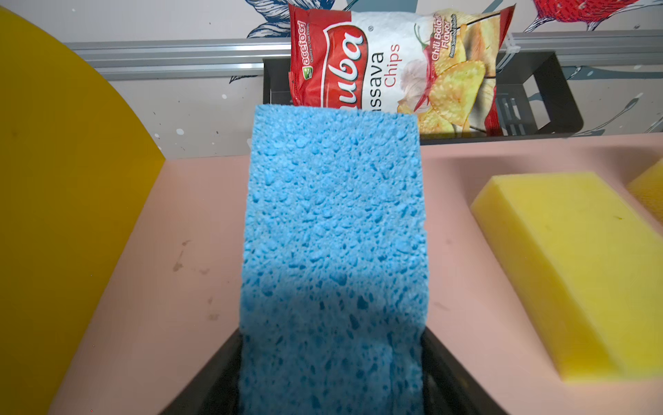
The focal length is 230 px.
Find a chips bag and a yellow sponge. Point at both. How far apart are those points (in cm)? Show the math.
Chips bag: at (413, 64), depth ≈ 27.2 cm
Yellow sponge: at (578, 252), depth ≈ 11.6 cm
Offset in the image plane ≈ 17.6 cm
Depth offset = 27.2 - 11.6 = 15.6 cm
Total distance = √(offset in the image plane² + depth offset²) = √(17.6² + 15.6²) = 23.5 cm
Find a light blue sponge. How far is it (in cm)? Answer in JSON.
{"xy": [335, 271], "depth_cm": 8.5}
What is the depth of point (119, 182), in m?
0.15
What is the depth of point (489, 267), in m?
0.14
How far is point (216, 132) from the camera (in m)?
0.44
